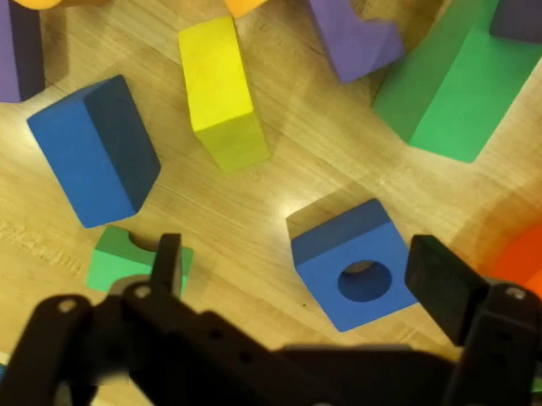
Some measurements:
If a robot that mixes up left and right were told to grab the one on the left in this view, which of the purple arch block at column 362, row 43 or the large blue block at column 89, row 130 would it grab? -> The purple arch block
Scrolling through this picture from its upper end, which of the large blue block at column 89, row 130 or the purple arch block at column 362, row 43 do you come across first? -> The purple arch block
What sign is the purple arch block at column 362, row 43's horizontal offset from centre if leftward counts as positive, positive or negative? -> Negative
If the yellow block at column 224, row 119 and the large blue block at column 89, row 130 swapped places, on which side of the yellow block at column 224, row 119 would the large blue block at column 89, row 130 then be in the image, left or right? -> Right
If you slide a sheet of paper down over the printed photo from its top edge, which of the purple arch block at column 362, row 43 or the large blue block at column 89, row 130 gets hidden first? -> The purple arch block
